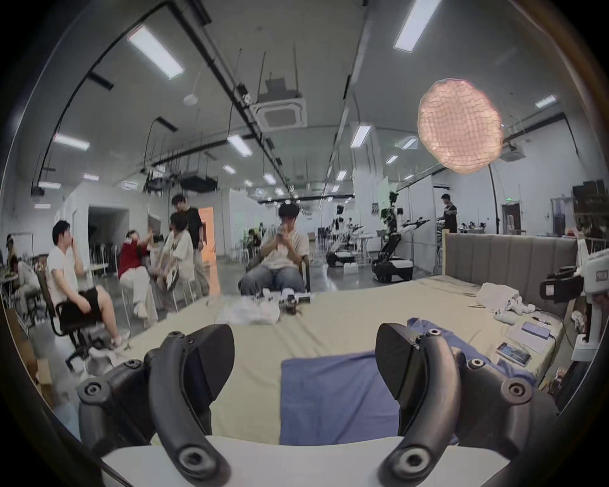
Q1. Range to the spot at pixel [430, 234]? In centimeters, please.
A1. 272.5

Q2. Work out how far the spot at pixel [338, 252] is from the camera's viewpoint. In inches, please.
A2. 175.8

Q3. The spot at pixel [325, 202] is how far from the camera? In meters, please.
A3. 7.884

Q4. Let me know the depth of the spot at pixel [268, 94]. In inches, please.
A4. 102.7

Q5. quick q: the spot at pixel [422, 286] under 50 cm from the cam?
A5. no

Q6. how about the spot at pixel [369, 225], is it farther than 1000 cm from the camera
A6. no

